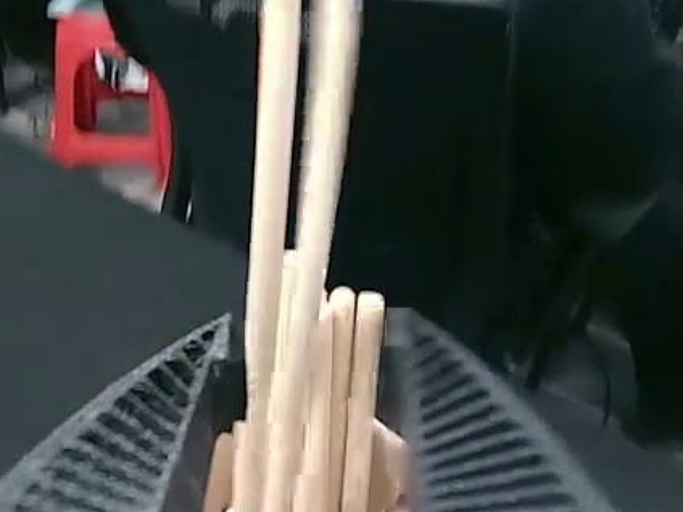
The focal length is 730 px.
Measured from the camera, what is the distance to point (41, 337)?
0.40m

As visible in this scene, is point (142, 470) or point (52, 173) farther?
point (52, 173)

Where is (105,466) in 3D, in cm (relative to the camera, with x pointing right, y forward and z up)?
(-3.0, 9.2, -2.6)

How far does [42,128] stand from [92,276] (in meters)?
1.76

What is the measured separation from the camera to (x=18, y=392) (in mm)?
364

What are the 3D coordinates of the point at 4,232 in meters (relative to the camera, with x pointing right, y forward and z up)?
(-0.217, 0.460, 0.015)

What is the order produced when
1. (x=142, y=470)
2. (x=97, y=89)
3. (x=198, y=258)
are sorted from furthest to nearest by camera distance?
(x=97, y=89) > (x=198, y=258) > (x=142, y=470)

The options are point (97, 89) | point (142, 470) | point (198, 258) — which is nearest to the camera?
point (142, 470)

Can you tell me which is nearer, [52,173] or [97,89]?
[52,173]

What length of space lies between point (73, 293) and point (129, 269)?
3.8 cm

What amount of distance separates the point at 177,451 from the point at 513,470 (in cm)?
4.3

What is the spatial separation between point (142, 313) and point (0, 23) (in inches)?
79.55

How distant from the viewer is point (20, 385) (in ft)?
1.21

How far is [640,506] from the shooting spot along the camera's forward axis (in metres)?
0.37

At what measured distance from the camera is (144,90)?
6.324 feet

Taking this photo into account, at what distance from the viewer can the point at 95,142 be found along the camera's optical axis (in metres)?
1.81

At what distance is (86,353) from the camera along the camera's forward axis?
1.278 ft

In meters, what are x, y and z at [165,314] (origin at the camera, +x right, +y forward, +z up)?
(-0.102, 0.422, -0.034)

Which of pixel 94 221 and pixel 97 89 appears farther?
pixel 97 89

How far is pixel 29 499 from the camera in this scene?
86 millimetres

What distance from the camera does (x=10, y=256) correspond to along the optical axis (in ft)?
1.45

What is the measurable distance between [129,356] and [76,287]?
6.5 cm

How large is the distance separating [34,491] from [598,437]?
1.206 feet
